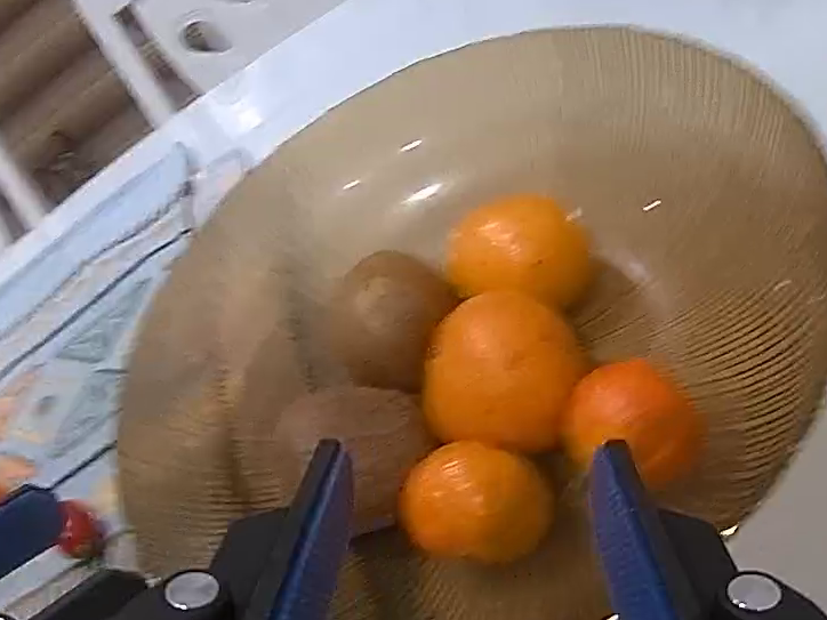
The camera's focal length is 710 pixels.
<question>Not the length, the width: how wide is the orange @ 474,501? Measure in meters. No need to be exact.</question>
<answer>0.05 meters</answer>
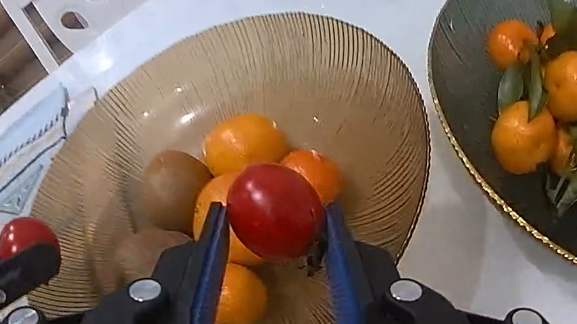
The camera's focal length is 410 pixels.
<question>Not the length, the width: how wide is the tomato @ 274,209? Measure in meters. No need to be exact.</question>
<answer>0.03 meters</answer>
